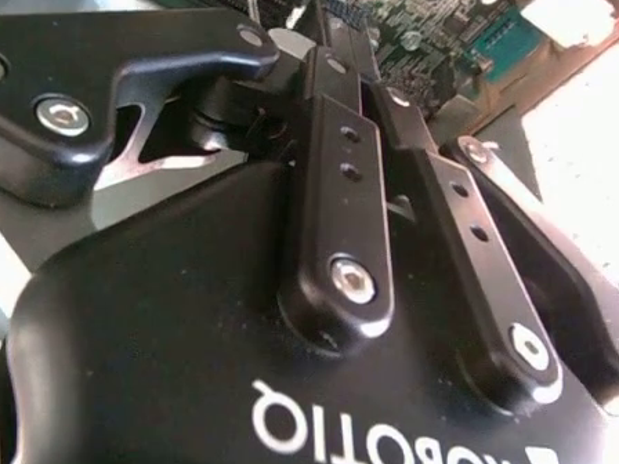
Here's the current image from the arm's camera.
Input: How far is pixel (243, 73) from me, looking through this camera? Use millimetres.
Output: 100 millimetres
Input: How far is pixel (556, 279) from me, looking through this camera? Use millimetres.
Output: 97 millimetres
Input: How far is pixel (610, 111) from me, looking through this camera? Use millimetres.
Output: 168 millimetres
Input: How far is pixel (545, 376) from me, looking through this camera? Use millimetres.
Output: 69 millimetres
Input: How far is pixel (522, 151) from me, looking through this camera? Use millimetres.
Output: 191 millimetres
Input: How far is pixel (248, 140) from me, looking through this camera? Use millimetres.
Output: 105 millimetres
